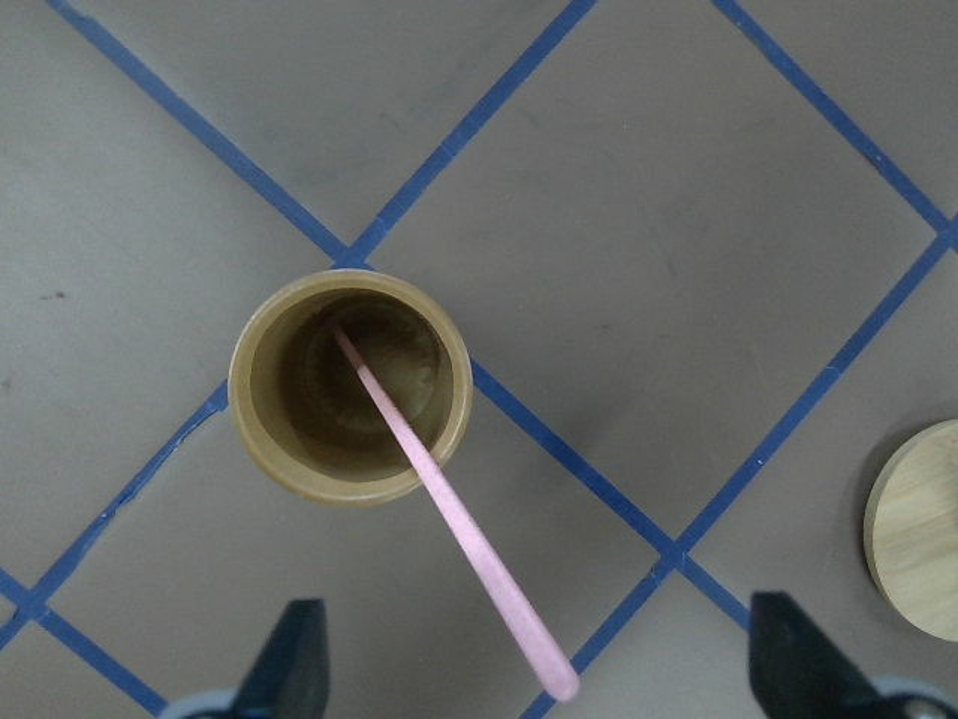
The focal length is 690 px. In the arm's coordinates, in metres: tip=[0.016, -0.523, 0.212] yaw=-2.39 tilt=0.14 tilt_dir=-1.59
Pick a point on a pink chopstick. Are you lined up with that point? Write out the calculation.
Pink chopstick: pixel (451, 502)
Spot straight below the gripper: (521, 587)
Offset right in the picture ≈ -0.017 m
Offset up in the picture ≈ 0.016 m
Picture right, in the arm's axes = (cos(yaw), sin(yaw)) = (cos(-2.39), sin(-2.39)) = (-0.731, -0.683)
Picture up, in the arm's axes = (-sin(yaw), cos(yaw)) = (0.683, -0.731)
Move = offset right × picture right + offset up × picture up = -0.017 × (-0.731, -0.683) + 0.016 × (0.683, -0.731) = (0.023, 0.000) m
Goal = tip + move = (0.016, -0.523) + (0.023, 0.000) = (0.039, -0.523) m
Length of the move = √(0.023² + 0.000²) = 0.023 m
Lined up (within 0.02 m)? 0.023 ≥ 0.02, so no
